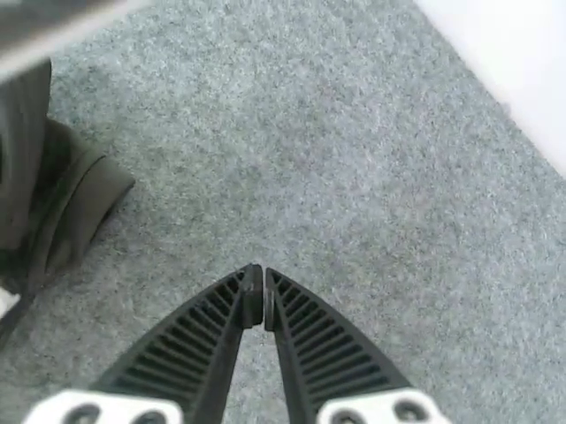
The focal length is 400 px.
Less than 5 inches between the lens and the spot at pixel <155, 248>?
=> no
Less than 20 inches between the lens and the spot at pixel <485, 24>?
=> yes
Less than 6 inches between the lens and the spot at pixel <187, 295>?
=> no
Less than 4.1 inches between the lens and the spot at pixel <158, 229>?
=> no
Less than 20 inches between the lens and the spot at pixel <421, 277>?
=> yes
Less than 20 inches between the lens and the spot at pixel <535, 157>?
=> yes
